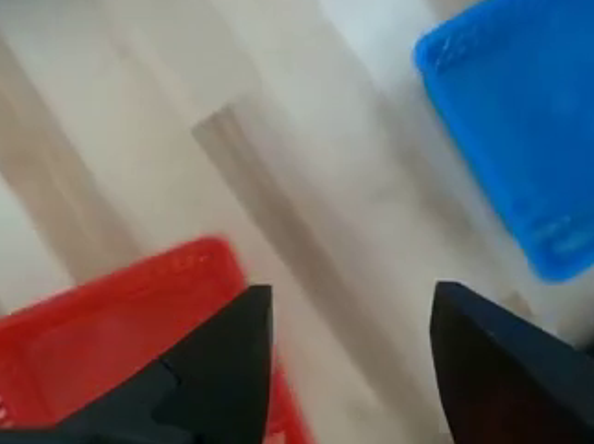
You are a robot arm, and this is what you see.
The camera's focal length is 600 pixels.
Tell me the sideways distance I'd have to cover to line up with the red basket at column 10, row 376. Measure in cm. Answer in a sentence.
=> The left-right offset of the red basket at column 10, row 376 with respect to the end effector is 15.5 centimetres to the left.
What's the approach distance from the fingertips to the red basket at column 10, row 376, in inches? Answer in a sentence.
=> In the gripper's forward direction, the gap from the tips to the red basket at column 10, row 376 measures 6.0 inches.
